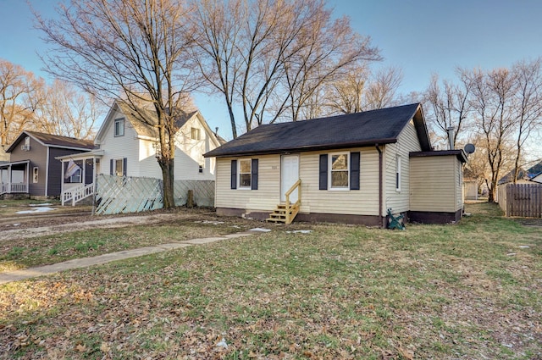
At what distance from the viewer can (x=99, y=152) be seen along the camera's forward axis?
68.9 feet

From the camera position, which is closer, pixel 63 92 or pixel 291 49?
pixel 291 49

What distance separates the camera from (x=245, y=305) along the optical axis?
3.58 metres

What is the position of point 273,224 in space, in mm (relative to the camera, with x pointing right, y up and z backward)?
(115, -1708, -11516)

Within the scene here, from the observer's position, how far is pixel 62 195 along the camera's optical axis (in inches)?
732

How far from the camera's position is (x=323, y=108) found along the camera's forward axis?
2506 cm

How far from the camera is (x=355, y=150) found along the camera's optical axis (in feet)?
34.6

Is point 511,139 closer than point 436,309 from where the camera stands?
No

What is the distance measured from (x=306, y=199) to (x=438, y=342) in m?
8.78

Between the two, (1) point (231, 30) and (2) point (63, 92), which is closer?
(1) point (231, 30)

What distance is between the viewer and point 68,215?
13.4 m

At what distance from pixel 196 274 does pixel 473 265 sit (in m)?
4.97

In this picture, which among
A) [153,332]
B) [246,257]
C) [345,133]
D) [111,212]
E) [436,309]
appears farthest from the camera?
[111,212]

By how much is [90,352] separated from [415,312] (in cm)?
339

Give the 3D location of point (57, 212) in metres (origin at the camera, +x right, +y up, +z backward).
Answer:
(-10.65, -1.60, -14.79)

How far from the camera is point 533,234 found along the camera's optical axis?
897cm

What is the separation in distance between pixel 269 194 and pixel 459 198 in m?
8.61

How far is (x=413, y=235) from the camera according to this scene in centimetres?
873

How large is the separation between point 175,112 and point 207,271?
1343cm

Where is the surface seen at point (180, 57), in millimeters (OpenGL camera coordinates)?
(-4854, 6609, -15977)

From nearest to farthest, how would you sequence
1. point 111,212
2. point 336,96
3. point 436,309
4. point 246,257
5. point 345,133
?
point 436,309
point 246,257
point 345,133
point 111,212
point 336,96

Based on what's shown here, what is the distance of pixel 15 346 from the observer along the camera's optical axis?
8.81 feet

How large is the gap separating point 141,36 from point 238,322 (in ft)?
50.6
